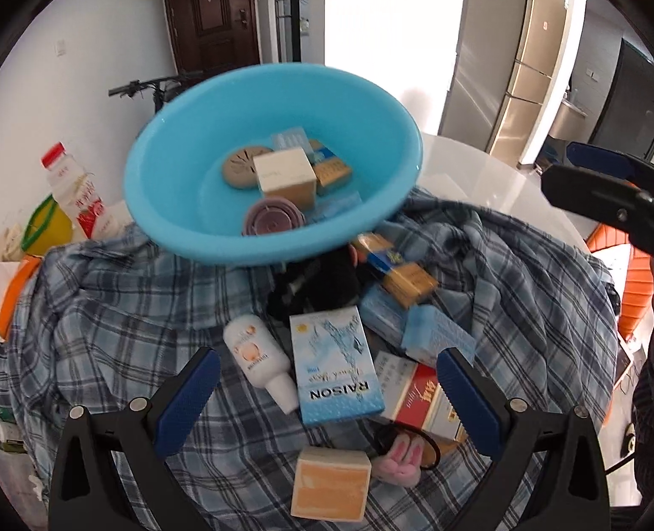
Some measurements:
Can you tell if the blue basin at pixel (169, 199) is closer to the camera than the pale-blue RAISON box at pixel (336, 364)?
No.
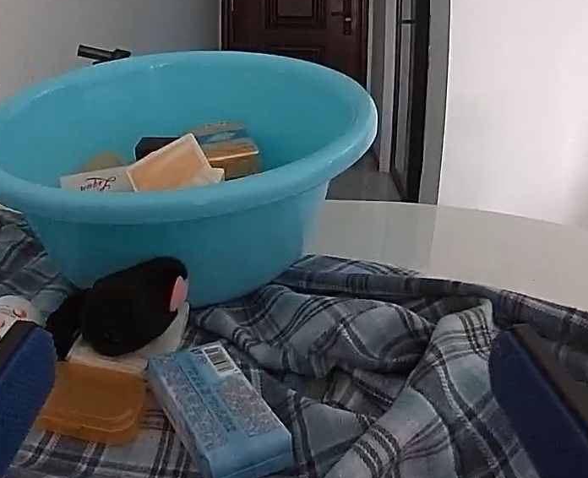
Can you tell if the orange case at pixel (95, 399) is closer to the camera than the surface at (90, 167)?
Yes.
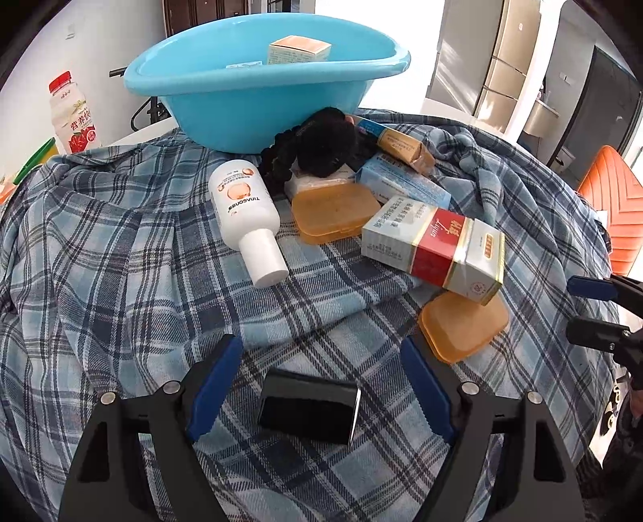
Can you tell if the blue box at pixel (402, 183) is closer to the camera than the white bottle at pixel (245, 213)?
No.
